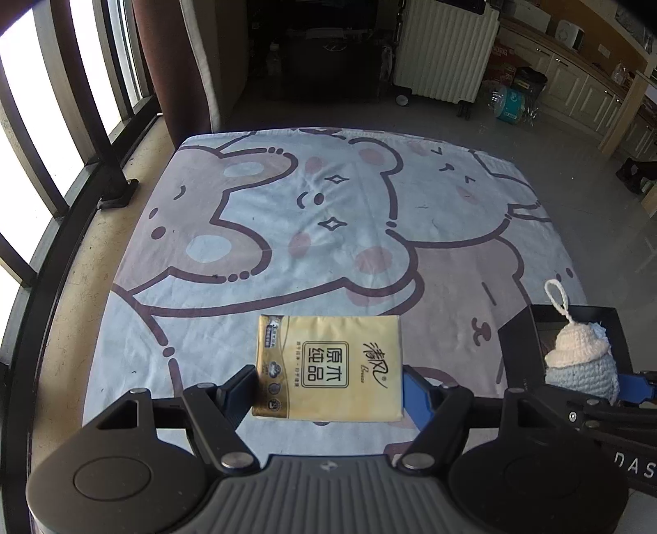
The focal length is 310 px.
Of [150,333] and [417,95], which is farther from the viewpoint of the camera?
[417,95]

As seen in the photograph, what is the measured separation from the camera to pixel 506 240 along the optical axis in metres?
0.423

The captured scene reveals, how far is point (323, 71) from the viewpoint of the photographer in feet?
2.747

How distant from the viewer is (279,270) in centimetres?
36.3

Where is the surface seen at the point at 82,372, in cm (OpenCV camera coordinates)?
(-35.9, 10.6, 33.3)

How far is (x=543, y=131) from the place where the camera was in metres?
1.123

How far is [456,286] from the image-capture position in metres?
0.369

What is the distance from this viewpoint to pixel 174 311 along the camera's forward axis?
33.3 cm

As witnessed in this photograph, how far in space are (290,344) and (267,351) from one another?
0.012m

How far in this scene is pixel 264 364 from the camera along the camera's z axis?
140mm

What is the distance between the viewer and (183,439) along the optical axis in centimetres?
25.7

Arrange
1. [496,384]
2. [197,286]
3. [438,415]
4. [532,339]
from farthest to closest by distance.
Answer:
[197,286] → [496,384] → [532,339] → [438,415]

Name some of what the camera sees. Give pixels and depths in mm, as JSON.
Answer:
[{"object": "cartoon-bear blanket", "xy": [337, 230], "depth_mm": 398}, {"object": "white radiator", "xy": [446, 49], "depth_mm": 773}, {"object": "yellow tissue pack", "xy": [329, 368], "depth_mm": 138}]

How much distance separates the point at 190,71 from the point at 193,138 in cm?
14.6

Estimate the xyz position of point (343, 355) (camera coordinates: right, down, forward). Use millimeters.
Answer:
(7, 26, 140)

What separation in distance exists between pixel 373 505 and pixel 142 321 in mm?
362

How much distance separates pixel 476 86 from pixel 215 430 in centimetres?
133.7

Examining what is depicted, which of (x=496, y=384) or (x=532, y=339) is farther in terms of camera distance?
(x=496, y=384)
